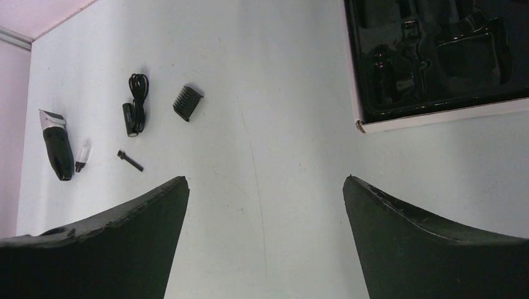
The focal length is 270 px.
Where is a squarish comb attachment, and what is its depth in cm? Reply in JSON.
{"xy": [188, 99], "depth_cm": 44.5}
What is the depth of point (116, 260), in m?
0.08
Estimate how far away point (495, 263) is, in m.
0.05
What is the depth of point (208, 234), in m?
0.40
